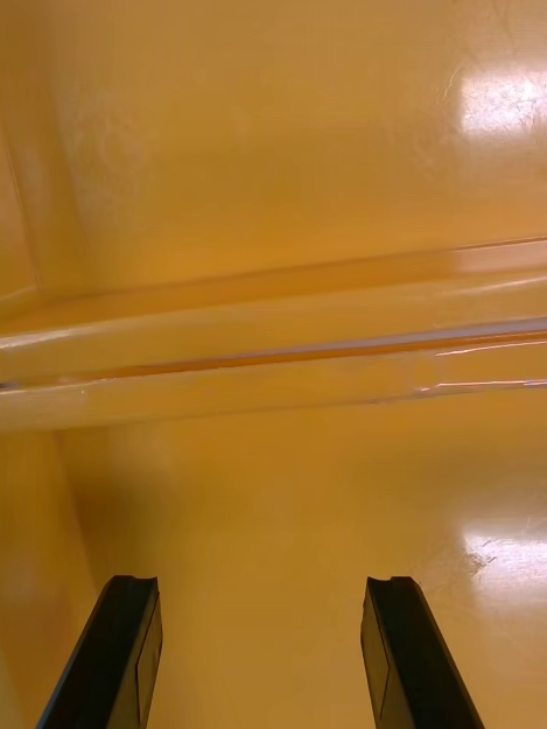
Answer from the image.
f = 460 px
Please verify whether the lens is less than 14 centimeters from the surface at [86, 596].
A. Yes B. No
B.
How far apart, point to point, are the ridge at [275, 344] and the surface at [525, 317]?
A. 7.4 centimeters B. 3.8 centimeters
A.
camera to the ridge at [275, 344] distance pls
A. 13.8 centimeters B. 28.8 centimeters C. 60.2 centimeters D. 125.7 centimeters
A.
how far past the surface at [371, 195] is the surface at [187, 455], depth-wise
A. 4.9 centimeters B. 3.0 centimeters
B.
How far off is the surface at [525, 317] from whoever took this picture?
A. 20.1 centimeters B. 13.6 centimeters
B.
